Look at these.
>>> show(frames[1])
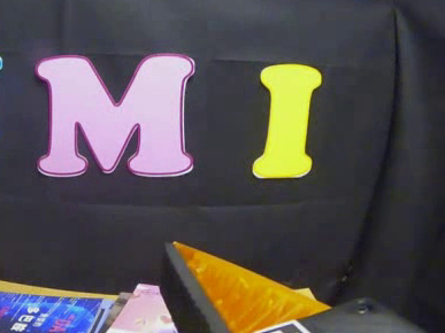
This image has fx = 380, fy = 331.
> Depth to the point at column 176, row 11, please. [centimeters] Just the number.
79.9
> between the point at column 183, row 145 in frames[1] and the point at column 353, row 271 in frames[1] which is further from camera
point at column 353, row 271 in frames[1]
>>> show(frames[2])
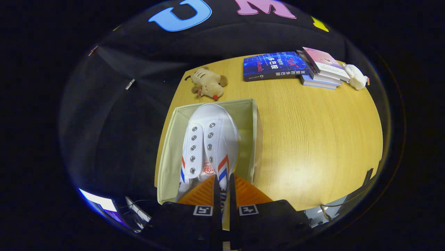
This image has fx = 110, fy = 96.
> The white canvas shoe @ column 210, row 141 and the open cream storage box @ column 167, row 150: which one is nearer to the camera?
white canvas shoe
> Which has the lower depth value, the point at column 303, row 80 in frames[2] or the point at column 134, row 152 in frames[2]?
point at column 303, row 80 in frames[2]
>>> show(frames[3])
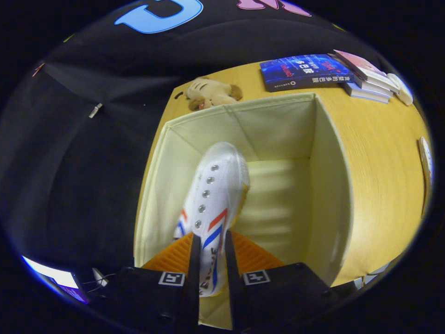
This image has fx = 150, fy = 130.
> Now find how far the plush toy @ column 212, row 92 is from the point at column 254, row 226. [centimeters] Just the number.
38.9
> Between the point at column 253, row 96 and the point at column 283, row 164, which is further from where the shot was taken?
point at column 253, row 96
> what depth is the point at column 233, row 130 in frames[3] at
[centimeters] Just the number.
19.9
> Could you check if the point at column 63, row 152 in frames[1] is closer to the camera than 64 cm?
no
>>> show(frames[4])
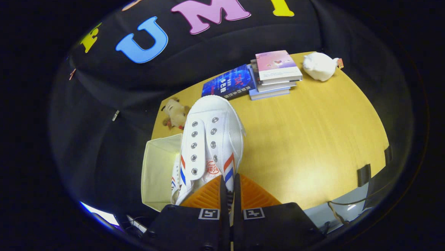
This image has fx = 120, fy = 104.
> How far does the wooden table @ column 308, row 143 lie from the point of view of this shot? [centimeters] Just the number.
31.5
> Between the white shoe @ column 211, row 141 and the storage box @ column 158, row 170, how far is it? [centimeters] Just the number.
38.3
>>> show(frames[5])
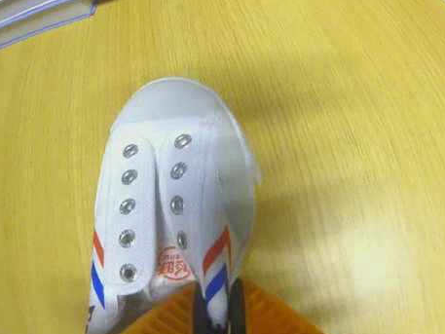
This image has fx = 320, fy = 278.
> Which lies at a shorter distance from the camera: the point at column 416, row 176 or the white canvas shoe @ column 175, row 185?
white canvas shoe @ column 175, row 185
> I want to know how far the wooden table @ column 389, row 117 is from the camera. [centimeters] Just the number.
19.5
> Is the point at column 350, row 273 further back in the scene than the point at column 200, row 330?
yes
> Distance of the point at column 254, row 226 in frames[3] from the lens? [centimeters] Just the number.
25.5
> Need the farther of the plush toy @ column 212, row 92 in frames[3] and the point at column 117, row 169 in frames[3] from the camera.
point at column 117, row 169 in frames[3]
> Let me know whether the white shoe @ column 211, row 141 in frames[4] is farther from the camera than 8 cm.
yes
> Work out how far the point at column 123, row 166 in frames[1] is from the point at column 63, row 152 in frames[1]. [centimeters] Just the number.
14.5
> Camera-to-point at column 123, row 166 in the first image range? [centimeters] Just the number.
85.1
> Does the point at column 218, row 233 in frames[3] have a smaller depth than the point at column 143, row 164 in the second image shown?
yes
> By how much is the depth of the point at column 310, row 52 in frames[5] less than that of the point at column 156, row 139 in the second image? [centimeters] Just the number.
58.1
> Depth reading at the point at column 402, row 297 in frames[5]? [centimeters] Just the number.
15.3
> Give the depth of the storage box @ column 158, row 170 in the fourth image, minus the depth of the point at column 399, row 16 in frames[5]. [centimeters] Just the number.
17.5
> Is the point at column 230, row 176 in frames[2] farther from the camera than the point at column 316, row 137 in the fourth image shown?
no
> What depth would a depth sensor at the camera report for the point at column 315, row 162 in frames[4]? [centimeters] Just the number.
27.4
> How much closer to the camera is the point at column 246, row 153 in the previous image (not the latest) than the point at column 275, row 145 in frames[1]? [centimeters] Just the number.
52.7
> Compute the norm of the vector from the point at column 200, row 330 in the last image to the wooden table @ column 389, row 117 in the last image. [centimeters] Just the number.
18.7
